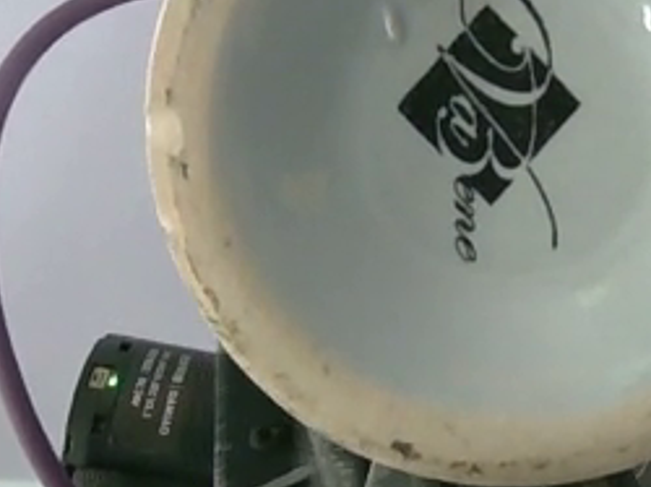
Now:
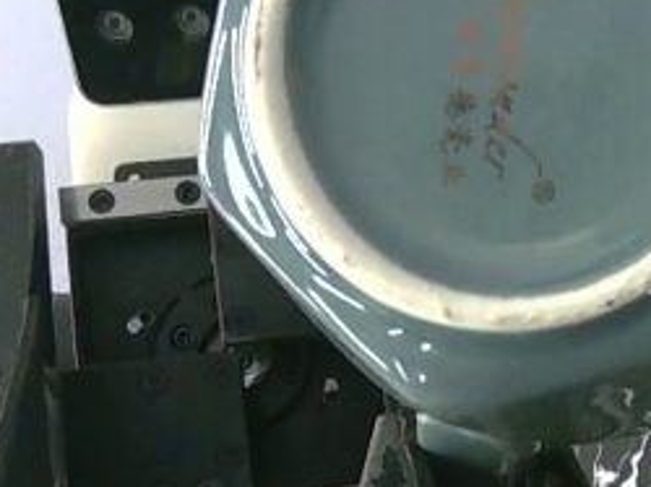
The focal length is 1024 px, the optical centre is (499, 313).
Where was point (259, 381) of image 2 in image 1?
hidden
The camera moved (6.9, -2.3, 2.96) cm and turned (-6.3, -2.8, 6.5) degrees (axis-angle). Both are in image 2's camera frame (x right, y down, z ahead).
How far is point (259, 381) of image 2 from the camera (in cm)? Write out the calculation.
Match in image 1: hidden, so can't triangulate
Depth by eye ≈ 23.5 cm
